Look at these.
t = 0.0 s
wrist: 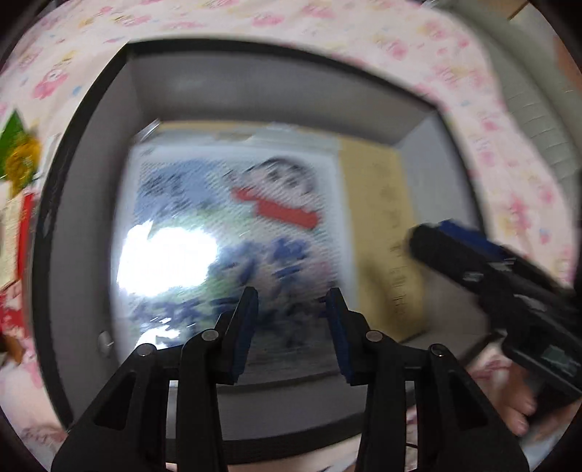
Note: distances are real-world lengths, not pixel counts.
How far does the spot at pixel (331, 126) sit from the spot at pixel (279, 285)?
17.0 centimeters.

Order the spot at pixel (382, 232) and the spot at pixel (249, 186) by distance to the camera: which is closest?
The spot at pixel (249, 186).

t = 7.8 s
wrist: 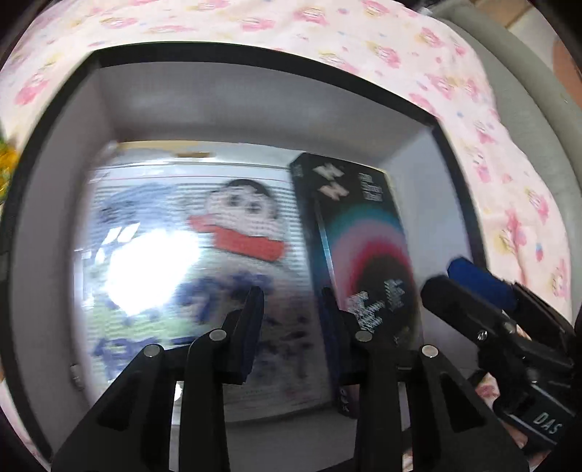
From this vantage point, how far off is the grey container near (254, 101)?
15.6 centimeters.

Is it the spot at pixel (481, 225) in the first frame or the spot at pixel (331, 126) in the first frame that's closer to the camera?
The spot at pixel (481, 225) in the first frame.

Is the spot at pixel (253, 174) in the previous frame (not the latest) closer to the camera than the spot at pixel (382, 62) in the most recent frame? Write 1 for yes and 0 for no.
1

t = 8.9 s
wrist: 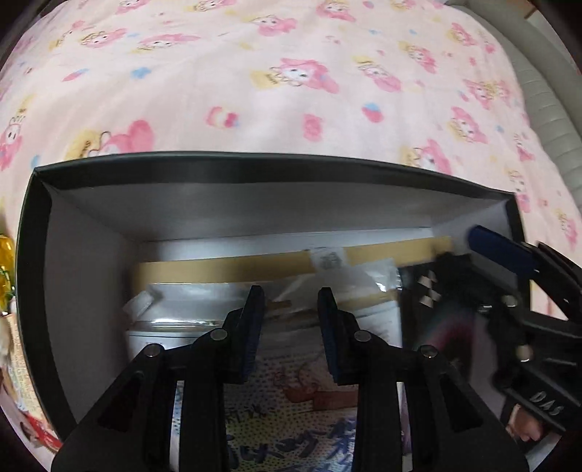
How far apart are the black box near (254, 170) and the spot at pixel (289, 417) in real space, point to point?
12.9 centimeters.

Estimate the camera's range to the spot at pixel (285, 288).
12.1 centimeters.

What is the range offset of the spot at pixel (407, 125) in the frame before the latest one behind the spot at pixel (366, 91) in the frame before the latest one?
3.9 centimeters.

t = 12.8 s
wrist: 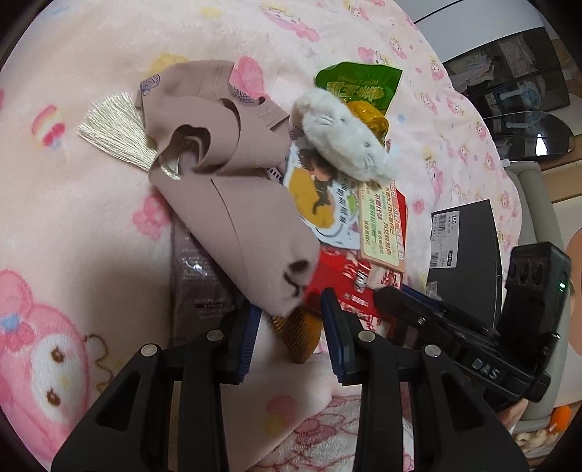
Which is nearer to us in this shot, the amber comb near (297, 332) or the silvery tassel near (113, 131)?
The silvery tassel.

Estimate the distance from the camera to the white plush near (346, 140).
14.4 centimeters.

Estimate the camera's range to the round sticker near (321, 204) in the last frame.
15.1 centimeters.

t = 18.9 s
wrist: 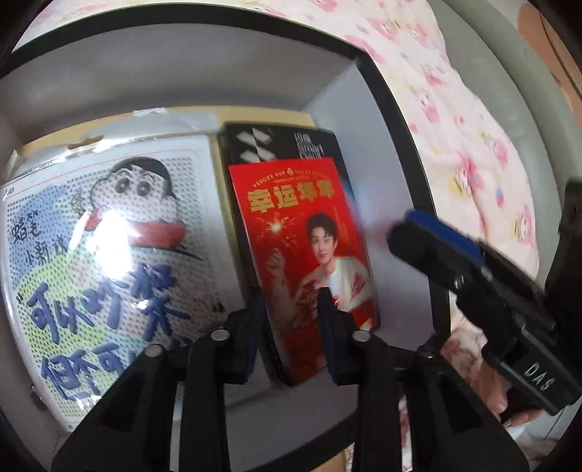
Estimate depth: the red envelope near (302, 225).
14.9 centimeters.

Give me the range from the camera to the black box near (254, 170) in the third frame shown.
6.4 centimeters.

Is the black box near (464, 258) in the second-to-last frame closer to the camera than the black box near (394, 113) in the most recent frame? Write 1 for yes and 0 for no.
0

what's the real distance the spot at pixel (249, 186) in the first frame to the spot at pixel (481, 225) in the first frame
20.0 centimeters.

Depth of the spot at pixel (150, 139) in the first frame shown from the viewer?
13.9 centimeters.

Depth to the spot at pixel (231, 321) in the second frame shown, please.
8.8 centimeters.

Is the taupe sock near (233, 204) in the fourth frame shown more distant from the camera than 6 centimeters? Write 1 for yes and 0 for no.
1

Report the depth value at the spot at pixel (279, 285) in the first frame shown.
14.2 centimeters.

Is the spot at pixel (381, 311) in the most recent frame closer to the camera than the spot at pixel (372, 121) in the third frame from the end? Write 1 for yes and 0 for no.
1

